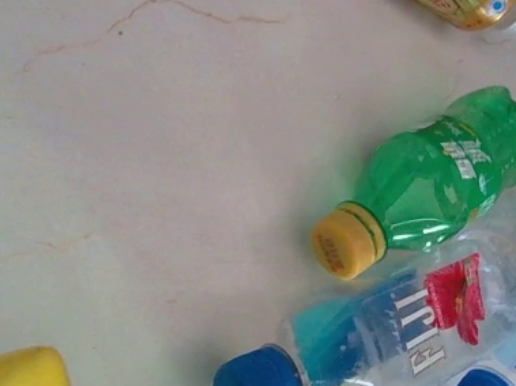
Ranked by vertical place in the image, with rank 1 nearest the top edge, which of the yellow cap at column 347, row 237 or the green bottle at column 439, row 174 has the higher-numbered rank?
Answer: the yellow cap
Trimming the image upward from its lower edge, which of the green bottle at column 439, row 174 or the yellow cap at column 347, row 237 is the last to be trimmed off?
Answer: the green bottle
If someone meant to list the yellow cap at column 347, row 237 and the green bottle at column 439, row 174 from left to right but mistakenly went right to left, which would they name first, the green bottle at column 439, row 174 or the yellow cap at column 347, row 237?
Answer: the green bottle
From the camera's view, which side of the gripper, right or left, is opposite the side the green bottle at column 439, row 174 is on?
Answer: left
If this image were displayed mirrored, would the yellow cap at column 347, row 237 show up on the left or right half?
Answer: left
